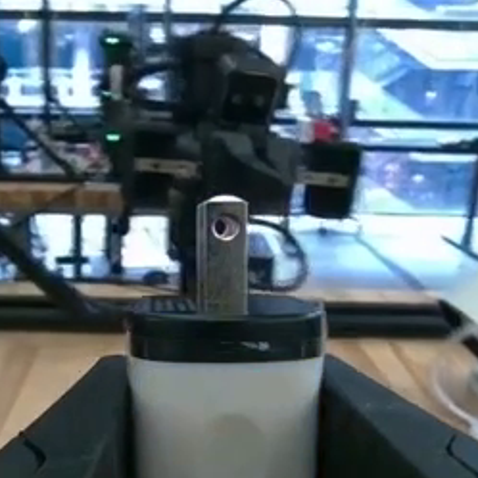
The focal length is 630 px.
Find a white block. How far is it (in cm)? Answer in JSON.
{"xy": [227, 430], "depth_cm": 9.1}
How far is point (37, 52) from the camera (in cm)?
350.8
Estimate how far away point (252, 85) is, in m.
0.473
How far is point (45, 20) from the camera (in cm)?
353.9
